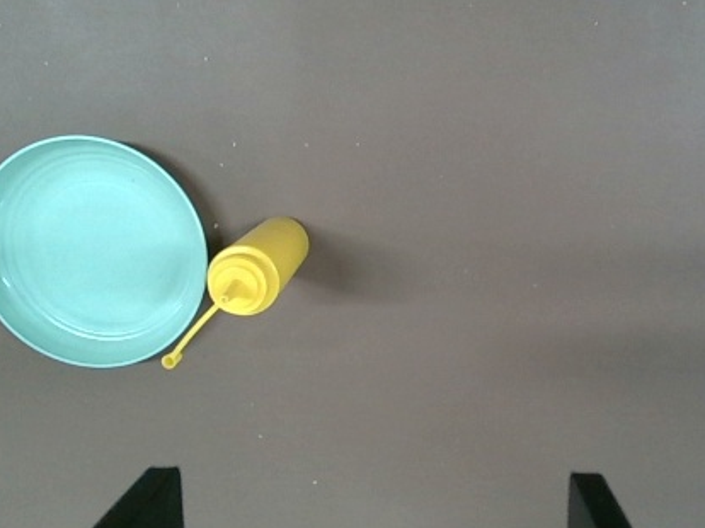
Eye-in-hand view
Operator: find the forward offset of the yellow bottle from the fingertips along the tool axis
No need to be exact.
Robot: 10 inches
Operator: how much left or right till im lined up with the yellow bottle
No need to be exact.
Robot: left 4 inches
